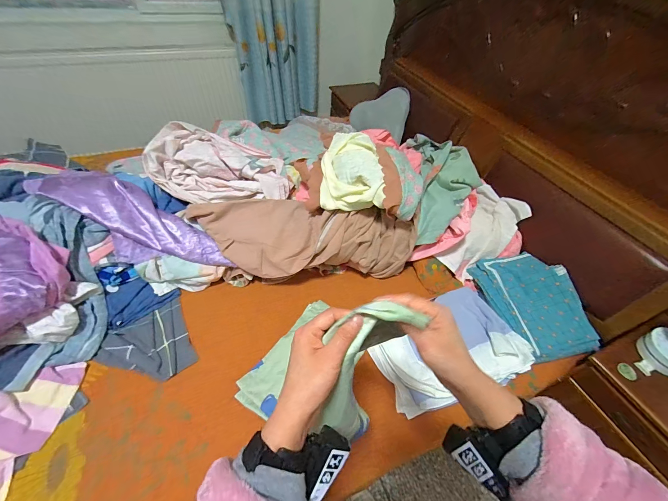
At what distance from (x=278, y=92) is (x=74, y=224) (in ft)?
4.126

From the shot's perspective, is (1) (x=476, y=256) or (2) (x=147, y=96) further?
(2) (x=147, y=96)

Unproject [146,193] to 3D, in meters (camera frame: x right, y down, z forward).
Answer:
(-0.591, -0.180, 0.909)

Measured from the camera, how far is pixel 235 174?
968 mm

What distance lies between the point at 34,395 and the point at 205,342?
40.5 centimetres

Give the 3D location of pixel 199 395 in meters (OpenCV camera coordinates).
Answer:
(-0.370, 0.396, 0.789)

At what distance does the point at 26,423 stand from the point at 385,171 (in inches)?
43.57

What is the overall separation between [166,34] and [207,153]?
107.9 centimetres

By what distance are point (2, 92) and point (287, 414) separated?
2.180m

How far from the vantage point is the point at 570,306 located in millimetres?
887

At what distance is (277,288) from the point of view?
102.7 centimetres

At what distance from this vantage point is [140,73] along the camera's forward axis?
163.6 centimetres

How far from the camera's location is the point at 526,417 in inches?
11.12

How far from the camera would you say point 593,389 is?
2.723ft

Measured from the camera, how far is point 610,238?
0.807 meters

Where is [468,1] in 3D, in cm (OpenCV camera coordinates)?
(50.0, -92.2, 106.6)

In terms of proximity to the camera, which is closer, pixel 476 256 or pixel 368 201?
pixel 368 201

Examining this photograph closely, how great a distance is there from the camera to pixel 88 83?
158.2 cm

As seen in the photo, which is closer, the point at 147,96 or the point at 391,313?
the point at 391,313

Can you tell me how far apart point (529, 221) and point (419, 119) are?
690 mm

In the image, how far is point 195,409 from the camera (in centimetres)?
77.2

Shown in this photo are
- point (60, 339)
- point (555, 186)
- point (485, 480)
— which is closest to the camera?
point (485, 480)

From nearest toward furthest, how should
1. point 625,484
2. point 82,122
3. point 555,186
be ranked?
point 625,484, point 555,186, point 82,122
